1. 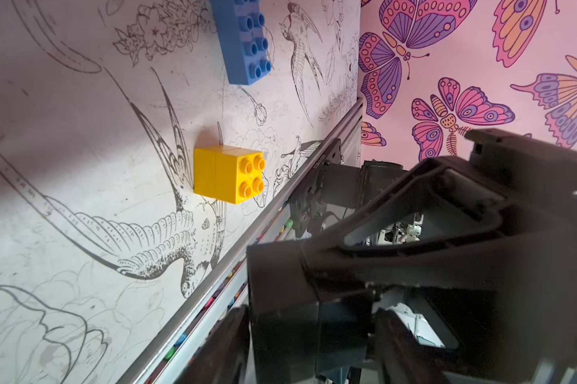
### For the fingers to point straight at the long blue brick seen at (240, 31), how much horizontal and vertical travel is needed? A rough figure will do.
Left by 5 centimetres, up by 9 centimetres

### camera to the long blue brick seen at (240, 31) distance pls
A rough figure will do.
Roughly 19 centimetres

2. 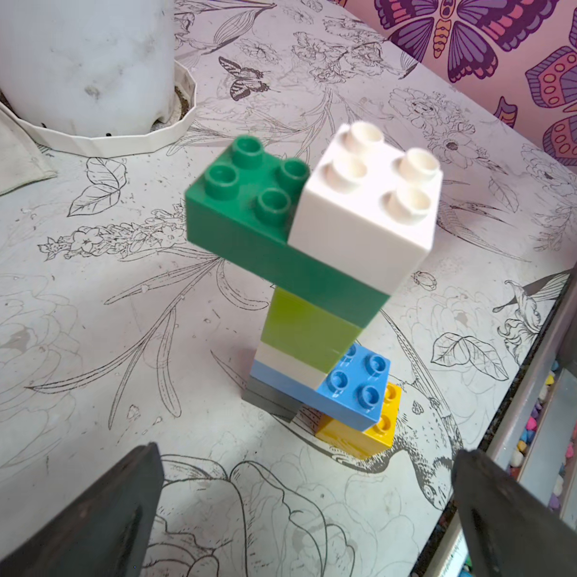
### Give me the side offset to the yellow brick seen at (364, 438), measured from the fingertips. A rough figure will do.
Right by 3 centimetres

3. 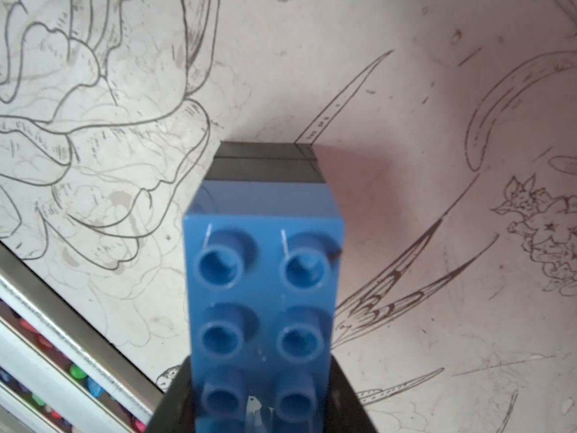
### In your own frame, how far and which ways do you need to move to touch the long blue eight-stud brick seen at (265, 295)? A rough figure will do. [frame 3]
Right by 0 centimetres, up by 4 centimetres, back by 1 centimetre

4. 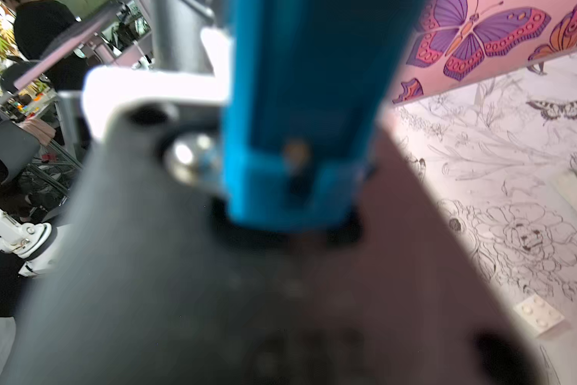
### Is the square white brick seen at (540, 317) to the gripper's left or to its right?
Right

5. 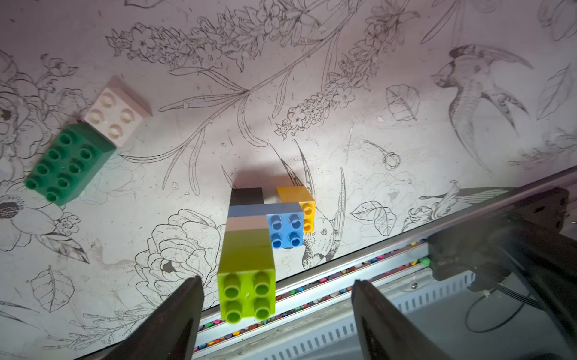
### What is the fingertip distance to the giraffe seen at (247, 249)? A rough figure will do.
Roughly 4 centimetres

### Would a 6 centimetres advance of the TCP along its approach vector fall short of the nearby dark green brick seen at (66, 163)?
Yes

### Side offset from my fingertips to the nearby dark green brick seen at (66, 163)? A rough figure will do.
Left by 18 centimetres

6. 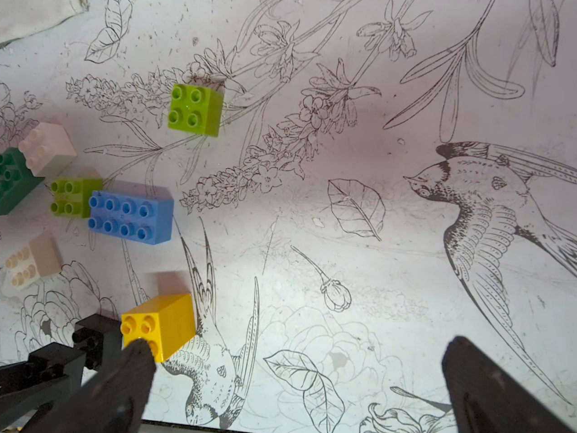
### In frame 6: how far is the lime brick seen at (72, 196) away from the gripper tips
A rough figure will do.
Roughly 25 centimetres

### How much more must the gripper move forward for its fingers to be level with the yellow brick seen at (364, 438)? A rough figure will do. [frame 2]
Roughly 5 centimetres

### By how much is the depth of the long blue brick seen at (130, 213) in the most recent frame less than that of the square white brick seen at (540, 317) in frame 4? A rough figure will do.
6 centimetres

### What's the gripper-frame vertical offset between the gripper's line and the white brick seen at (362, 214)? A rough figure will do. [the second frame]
Up by 7 centimetres

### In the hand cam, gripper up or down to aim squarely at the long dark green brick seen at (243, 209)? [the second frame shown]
Up

